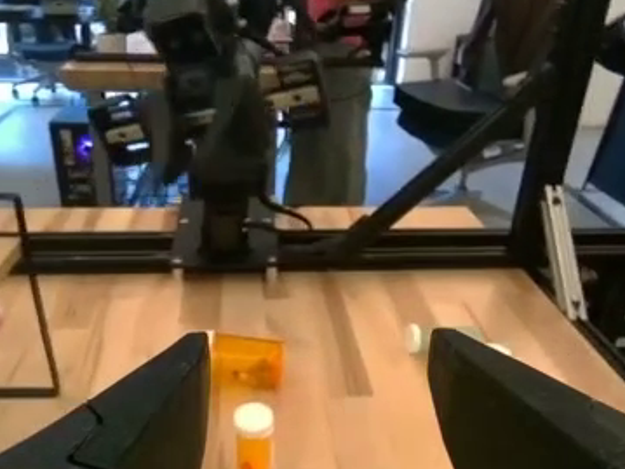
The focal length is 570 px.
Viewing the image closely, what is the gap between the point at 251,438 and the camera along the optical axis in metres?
0.364

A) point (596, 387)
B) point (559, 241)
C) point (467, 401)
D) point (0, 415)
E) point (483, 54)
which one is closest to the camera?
point (467, 401)

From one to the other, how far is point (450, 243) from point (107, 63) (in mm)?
1442

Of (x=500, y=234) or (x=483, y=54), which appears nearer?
(x=500, y=234)

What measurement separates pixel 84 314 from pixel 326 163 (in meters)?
1.642

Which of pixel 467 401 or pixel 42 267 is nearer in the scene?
pixel 467 401

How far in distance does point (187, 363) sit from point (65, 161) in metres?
2.636

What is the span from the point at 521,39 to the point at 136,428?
263.1cm

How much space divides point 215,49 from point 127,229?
1.296 feet

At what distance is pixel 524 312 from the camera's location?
624mm

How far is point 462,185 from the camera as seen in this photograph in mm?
2851

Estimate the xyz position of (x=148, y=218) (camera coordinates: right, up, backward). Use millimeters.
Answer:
(-230, 22, -773)

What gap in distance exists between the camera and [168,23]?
15.43 inches

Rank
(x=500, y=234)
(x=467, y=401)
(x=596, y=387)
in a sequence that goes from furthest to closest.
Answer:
(x=500, y=234)
(x=596, y=387)
(x=467, y=401)

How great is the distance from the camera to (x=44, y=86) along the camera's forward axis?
4049 mm

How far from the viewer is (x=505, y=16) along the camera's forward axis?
247.6 centimetres

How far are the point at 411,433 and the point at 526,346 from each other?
18.4cm

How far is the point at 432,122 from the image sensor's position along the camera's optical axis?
2603 millimetres

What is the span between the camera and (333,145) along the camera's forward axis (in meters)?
2.123

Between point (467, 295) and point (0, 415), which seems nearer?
point (0, 415)

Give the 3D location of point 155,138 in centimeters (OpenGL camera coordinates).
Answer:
(-11.4, 6.9, -40.3)

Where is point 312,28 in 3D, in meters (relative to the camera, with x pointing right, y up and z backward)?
(-0.006, 0.691, -1.936)

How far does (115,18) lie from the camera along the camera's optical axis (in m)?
1.738
